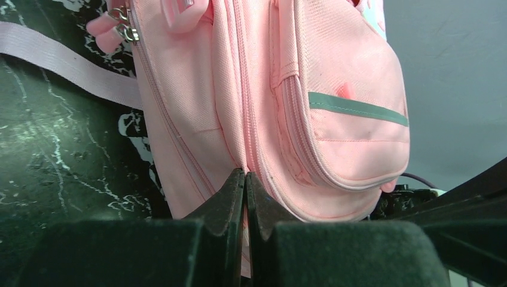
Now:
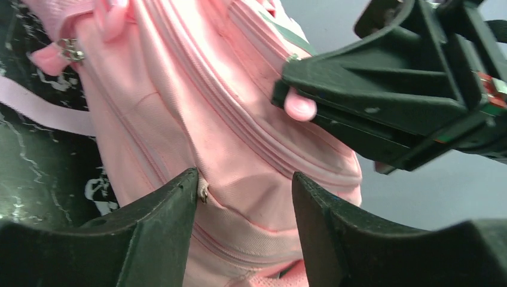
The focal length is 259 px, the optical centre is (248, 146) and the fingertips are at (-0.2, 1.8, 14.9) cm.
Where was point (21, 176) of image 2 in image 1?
[54, 114]
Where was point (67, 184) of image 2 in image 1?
[99, 121]
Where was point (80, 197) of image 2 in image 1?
[114, 133]
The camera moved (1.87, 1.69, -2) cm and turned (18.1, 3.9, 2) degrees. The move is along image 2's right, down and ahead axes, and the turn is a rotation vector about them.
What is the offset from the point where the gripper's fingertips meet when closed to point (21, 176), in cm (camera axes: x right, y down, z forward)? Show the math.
In image 1: (54, 114)
Lens distortion: small
Without the rotation = (54, 114) rotated by (-18.1, -3.9, -2) degrees = (22, 205)
Shift in y = 205 − 176 = 29 px
Pixels from centre = 205 − 146 = 59 px
Depth = (focal length × move down − pixels from centre × move ahead) / shift = (259 × 1.69 − 59 × (-2)) / 29 = (437.71 − (-118)) / 29 = 555.71 / 29 = 19.2 cm
Right of the camera ≈ -17.2 cm
Down from the camera ≈ 2.3 cm
Offset = (right, down, depth) − fingertips = (-17.2, 2.3, 19.2) − (-0.2, 1.8, 14.9) = (-17.0, 0.5, 4.3) cm
Between the fingers? no
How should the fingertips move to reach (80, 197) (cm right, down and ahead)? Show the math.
In image 1: (114, 133)
Lens distortion: small
Without the rotation = (114, 133) rotated by (-18.1, -3.9, -2) degrees = (86, 223)
Shift in y = 223 − 197 = 26 px
Pixels from centre = 223 − 146 = 77 px
Depth = (focal length × move down − pixels from centre × move ahead) / shift = (259 × 1.69 − 77 × (-2)) / 26 = (437.71 − (-154)) / 26 = 591.71 / 26 = 22.8 cm
Right of the camera ≈ -15.0 cm
Down from the camera ≈ 4.6 cm
Offset = (right, down, depth) − fingertips = (-15.0, 4.6, 22.8) − (-0.2, 1.8, 14.9) = (-14.8, 2.8, 7.9) cm
Between the fingers? no
